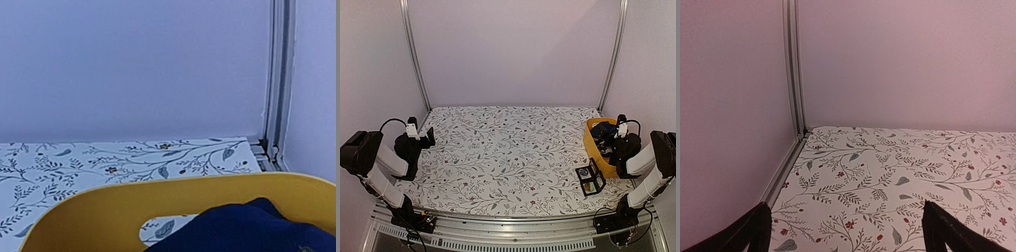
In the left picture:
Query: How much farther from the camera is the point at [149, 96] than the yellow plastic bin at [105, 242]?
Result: 282 mm.
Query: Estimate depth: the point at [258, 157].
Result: 469 mm.
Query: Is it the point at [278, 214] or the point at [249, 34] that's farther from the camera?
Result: The point at [249, 34].
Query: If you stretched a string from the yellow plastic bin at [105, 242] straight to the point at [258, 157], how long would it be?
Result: 308 mm.
